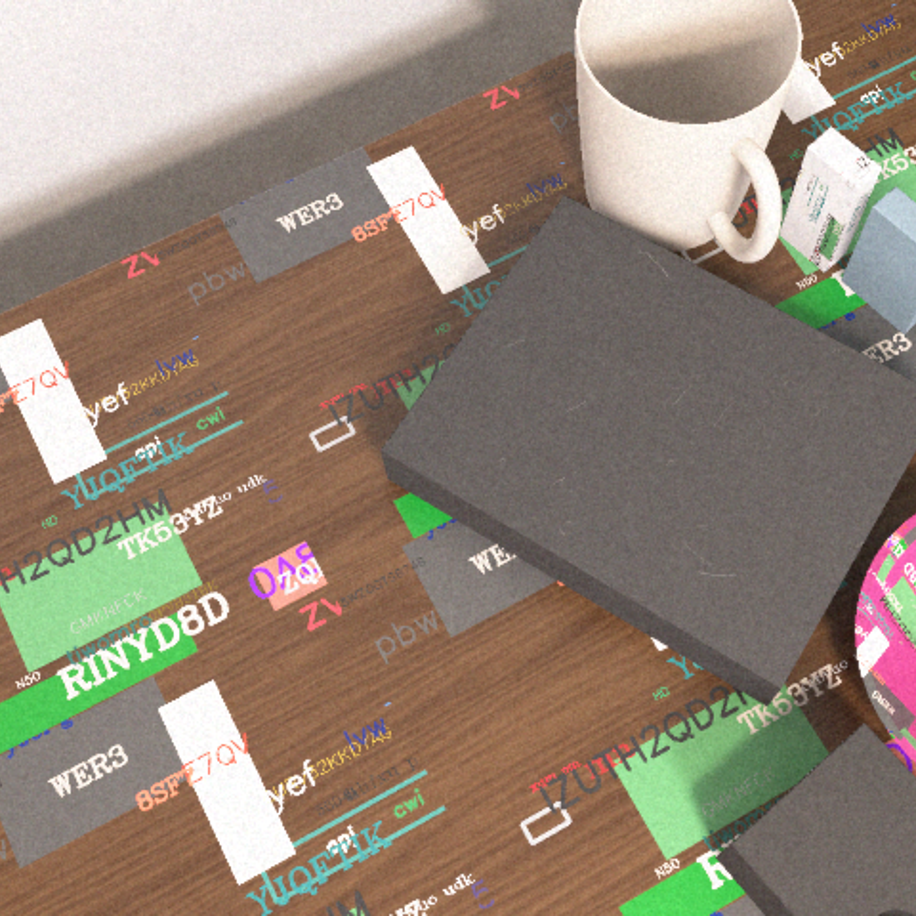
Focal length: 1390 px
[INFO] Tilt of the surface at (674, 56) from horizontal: 85°
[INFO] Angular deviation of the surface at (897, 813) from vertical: 90°
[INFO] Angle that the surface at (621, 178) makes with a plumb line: 5°
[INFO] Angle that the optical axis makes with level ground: 68°
